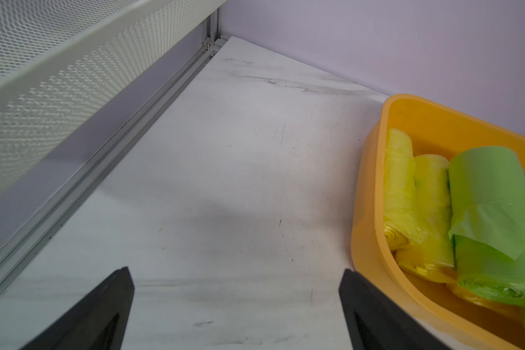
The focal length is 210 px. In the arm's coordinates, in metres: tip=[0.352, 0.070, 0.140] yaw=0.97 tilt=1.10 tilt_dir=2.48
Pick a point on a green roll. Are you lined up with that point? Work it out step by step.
Green roll: pixel (490, 240)
Spot straight below the gripper: (229, 305)
Error right in the image ≈ 0.191 m
Error up in the image ≈ 0.035 m
Image right, in the arm's axes = (cos(yaw), sin(yaw)) = (cos(0.97), sin(0.97)) = (0.565, 0.825)
Image up, in the arm's axes = (-sin(yaw), cos(yaw)) = (-0.825, 0.565)
Move = error right * image right + error up * image up = 0.191 * (0.565, 0.825) + 0.035 * (-0.825, 0.565) = (0.079, 0.177) m
Target = tip + move = (0.352, 0.070) + (0.079, 0.177) = (0.431, 0.247) m
Length of the move = sqrt(0.079^2 + 0.177^2) = 0.194 m
Lined up (within 0.02 m)? 0.194 >= 0.02, so no
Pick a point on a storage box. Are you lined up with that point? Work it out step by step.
Storage box: pixel (444, 132)
Spot straight below the gripper: (229, 305)
Error right in the image ≈ 0.282 m
Error up in the image ≈ 0.187 m
Image right, in the arm's axes = (cos(yaw), sin(yaw)) = (cos(0.97), sin(0.97)) = (0.565, 0.825)
Image up, in the arm's axes = (-sin(yaw), cos(yaw)) = (-0.825, 0.565)
Move = error right * image right + error up * image up = 0.282 * (0.565, 0.825) + 0.187 * (-0.825, 0.565) = (0.005, 0.338) m
Target = tip + move = (0.352, 0.070) + (0.005, 0.338) = (0.357, 0.408) m
Length of the move = sqrt(0.005^2 + 0.338^2) = 0.338 m
Lined up (within 0.02 m)? 0.338 >= 0.02, so no
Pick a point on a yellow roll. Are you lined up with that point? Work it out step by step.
Yellow roll: pixel (426, 260)
Spot straight below the gripper: (229, 305)
Error right in the image ≈ 0.177 m
Error up in the image ≈ 0.032 m
Image right, in the arm's axes = (cos(yaw), sin(yaw)) = (cos(0.97), sin(0.97)) = (0.565, 0.825)
Image up, in the arm's axes = (-sin(yaw), cos(yaw)) = (-0.825, 0.565)
Move = error right * image right + error up * image up = 0.177 * (0.565, 0.825) + 0.032 * (-0.825, 0.565) = (0.074, 0.164) m
Target = tip + move = (0.352, 0.070) + (0.074, 0.164) = (0.426, 0.234) m
Length of the move = sqrt(0.074^2 + 0.164^2) = 0.180 m
Lined up (within 0.02 m)? 0.180 >= 0.02, so no
